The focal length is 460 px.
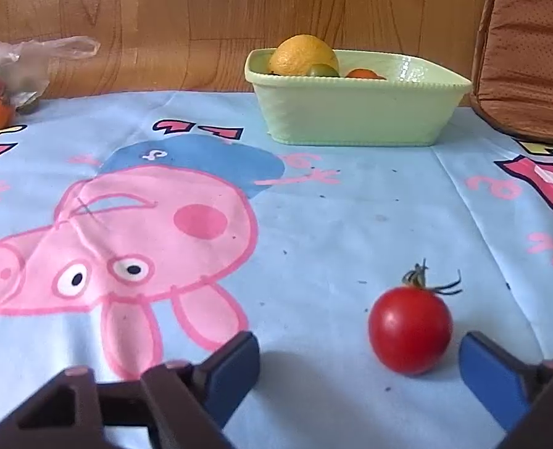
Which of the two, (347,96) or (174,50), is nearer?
(347,96)

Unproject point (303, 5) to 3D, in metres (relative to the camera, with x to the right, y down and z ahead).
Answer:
(0.022, -0.241, 0.469)

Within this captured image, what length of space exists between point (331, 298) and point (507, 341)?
0.07m

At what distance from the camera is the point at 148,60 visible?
0.51 meters

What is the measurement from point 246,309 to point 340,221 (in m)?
0.08

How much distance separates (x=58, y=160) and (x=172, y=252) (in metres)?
0.17

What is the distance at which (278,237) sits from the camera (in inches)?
8.95

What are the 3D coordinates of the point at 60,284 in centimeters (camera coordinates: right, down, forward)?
(-10.2, 2.7, 19.6)

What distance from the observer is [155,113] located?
399 millimetres

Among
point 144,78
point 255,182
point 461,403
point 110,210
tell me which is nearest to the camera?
point 461,403

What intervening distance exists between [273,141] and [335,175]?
0.07 meters

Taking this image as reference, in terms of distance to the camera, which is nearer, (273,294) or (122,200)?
(273,294)

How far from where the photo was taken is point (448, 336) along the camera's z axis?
143 mm

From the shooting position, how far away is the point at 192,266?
20.7 cm

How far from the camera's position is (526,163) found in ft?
1.00

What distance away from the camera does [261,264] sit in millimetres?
208

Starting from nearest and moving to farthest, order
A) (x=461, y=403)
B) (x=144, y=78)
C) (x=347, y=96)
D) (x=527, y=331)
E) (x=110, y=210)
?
(x=461, y=403) → (x=527, y=331) → (x=110, y=210) → (x=347, y=96) → (x=144, y=78)

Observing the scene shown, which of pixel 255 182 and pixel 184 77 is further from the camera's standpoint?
pixel 184 77

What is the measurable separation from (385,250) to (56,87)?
17.38 inches

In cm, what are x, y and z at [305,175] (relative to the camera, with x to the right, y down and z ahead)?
(1.8, -3.1, 28.7)

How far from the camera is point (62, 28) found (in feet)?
1.64

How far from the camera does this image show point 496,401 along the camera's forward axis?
11.2 centimetres

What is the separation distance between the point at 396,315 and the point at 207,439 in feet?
0.29
